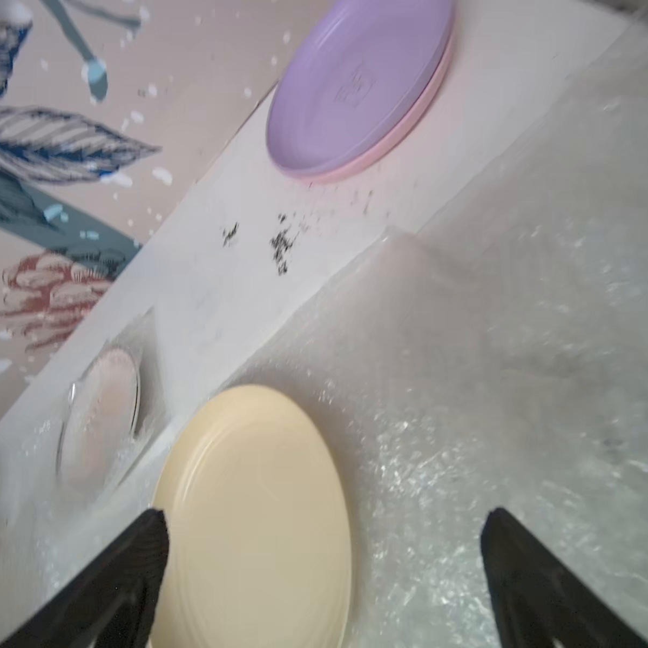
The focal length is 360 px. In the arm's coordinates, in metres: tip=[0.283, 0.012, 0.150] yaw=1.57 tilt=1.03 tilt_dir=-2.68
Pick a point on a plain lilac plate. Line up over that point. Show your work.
Plain lilac plate: at (348, 84)
Where the gripper would land: (477, 511)
Error right in the image ≈ -0.061 m
Error up in the image ≈ 0.340 m
Image right, in the arm's axes = (cos(yaw), sin(yaw)) = (cos(1.57), sin(1.57)) = (0.001, 1.000)
Image up, in the arm's axes = (-sin(yaw), cos(yaw)) = (-1.000, 0.001)
Move = error right × image right + error up × image up = -0.061 × (0.001, 1.000) + 0.340 × (-1.000, 0.001) = (-0.340, -0.061) m
New position = tip + move = (0.283, 0.012) + (-0.340, -0.061) = (-0.057, -0.049) m
Distance to move = √((-0.340)² + (-0.061)²) = 0.345 m
Lined up before the move (within 0.02 m)? 0.345 ≥ 0.02, so no
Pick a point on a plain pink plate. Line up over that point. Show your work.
Plain pink plate: at (404, 127)
Where the gripper would land: (477, 511)
Error right in the image ≈ -0.010 m
Error up in the image ≈ 0.253 m
Image right, in the arm's axes = (cos(yaw), sin(yaw)) = (cos(1.57), sin(1.57)) = (0.001, 1.000)
Image up, in the arm's axes = (-sin(yaw), cos(yaw)) = (-1.000, 0.001)
Move = error right × image right + error up × image up = -0.010 × (0.001, 1.000) + 0.253 × (-1.000, 0.001) = (-0.253, -0.010) m
New position = tip + move = (0.283, 0.012) + (-0.253, -0.010) = (0.030, 0.002) m
Distance to move = √((-0.253)² + (-0.010)²) = 0.253 m
Lined up before the move (within 0.02 m)? 0.253 ≥ 0.02, so no
